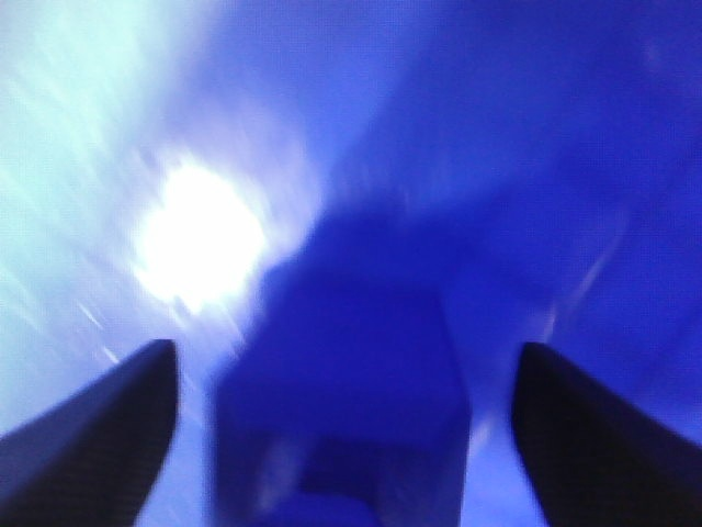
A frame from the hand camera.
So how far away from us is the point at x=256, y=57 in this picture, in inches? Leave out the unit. 4.6
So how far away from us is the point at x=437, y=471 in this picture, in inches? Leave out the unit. 3.5
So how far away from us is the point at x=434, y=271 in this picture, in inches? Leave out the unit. 5.1
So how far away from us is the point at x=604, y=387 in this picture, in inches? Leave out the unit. 3.7
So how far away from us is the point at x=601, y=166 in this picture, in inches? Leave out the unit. 4.7
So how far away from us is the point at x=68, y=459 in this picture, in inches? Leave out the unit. 2.8
